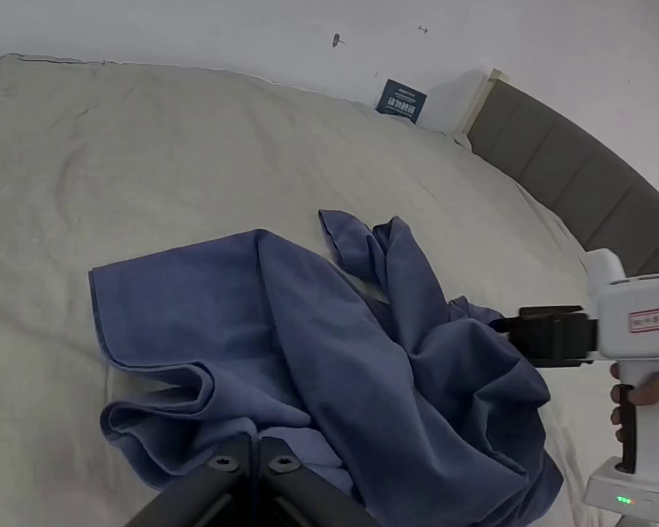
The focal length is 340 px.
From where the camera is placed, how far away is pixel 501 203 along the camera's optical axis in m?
0.746

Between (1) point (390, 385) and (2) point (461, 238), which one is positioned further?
(2) point (461, 238)

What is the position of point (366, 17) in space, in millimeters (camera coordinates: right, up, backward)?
(153, 769, -888)

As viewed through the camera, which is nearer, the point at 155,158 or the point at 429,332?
the point at 429,332

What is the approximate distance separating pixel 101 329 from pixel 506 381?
0.256 metres

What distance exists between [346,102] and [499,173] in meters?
0.522

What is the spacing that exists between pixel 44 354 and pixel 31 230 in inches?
4.76

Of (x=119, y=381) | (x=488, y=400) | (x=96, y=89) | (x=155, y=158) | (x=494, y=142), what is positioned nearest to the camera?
(x=119, y=381)

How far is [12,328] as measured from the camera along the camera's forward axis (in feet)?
0.461

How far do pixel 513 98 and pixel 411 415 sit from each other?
3.982 ft

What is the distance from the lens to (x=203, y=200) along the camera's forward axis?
30.6cm

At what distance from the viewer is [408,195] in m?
0.526

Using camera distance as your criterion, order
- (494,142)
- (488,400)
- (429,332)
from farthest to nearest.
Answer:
(494,142)
(429,332)
(488,400)

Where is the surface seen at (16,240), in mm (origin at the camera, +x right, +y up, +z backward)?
(-239, 24, -182)

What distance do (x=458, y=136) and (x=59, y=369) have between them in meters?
1.338

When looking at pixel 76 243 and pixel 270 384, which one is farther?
pixel 76 243

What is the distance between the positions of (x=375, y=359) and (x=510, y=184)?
3.098 feet

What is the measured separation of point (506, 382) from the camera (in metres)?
0.194

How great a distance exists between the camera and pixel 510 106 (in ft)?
3.270

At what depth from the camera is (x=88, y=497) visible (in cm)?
10.5

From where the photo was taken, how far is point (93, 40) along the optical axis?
65.7cm

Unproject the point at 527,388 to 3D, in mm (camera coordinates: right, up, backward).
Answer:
(134, -77, -189)

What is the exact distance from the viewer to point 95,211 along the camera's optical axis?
238 millimetres
